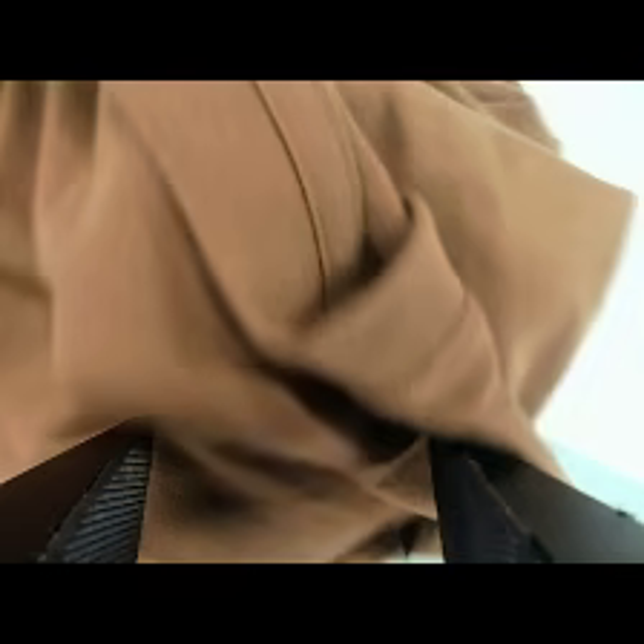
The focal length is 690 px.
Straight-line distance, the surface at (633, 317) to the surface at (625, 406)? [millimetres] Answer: 35
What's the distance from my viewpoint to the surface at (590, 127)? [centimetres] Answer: 24.3
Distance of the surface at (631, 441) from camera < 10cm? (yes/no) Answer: No
